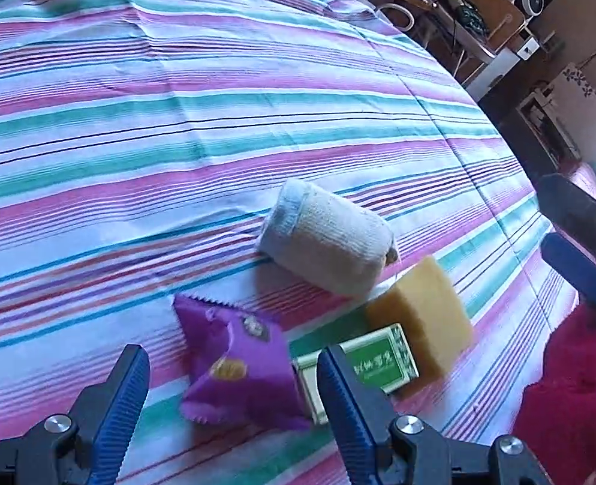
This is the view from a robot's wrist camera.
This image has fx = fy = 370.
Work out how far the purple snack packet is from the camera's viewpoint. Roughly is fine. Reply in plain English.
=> In camera coordinates, the purple snack packet has a depth of 0.13 m.
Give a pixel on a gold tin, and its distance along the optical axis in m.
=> This photo doesn't show any gold tin.
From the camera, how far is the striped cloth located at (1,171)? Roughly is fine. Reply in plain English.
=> From where the picture was taken, the striped cloth located at (1,171) is about 0.15 m away.
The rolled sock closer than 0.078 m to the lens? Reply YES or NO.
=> NO
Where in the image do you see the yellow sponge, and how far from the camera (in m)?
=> (424,315), 0.20 m
